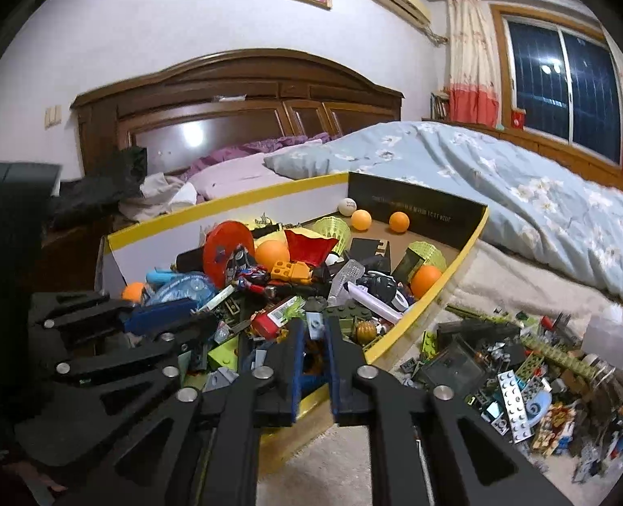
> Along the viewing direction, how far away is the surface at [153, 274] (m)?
0.230m
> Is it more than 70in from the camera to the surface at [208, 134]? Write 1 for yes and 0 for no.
0
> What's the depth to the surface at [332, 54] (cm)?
117.9cm
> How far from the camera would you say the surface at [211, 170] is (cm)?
74.3cm
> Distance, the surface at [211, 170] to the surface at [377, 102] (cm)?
133.9cm
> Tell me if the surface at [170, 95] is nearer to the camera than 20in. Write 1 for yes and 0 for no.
0
